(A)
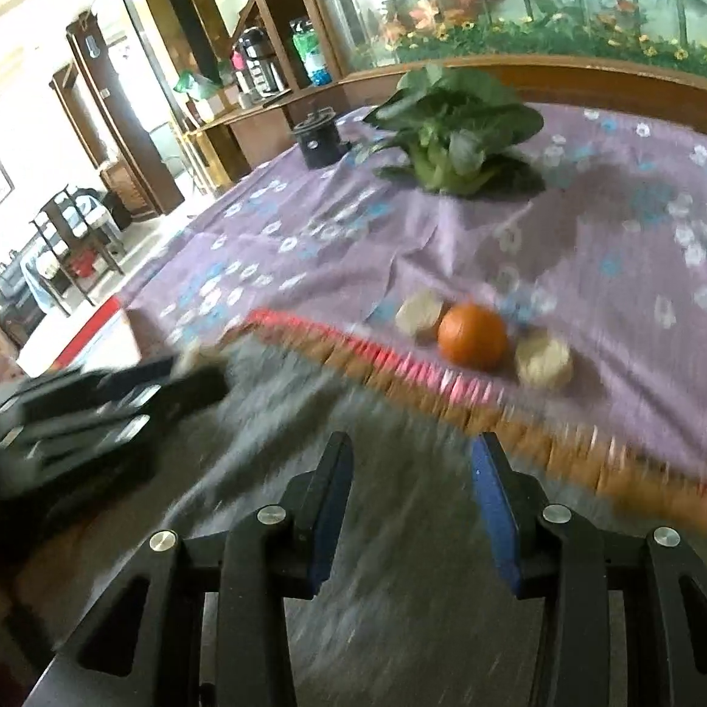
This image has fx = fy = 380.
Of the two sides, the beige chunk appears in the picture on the right.
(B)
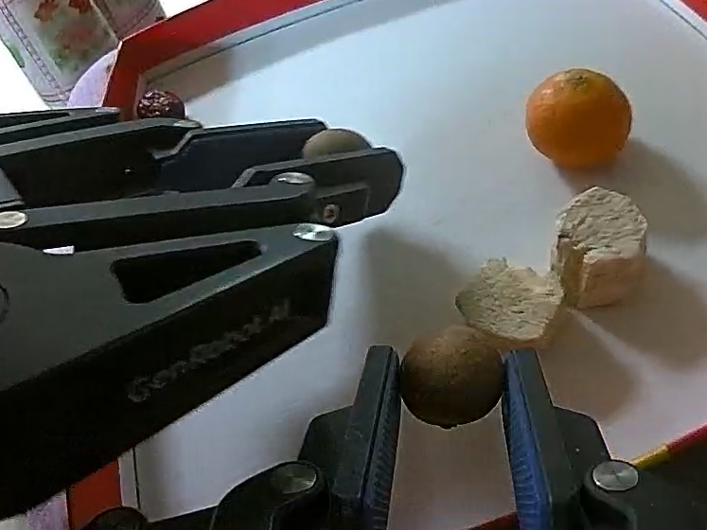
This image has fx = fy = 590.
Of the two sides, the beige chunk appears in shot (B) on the right.
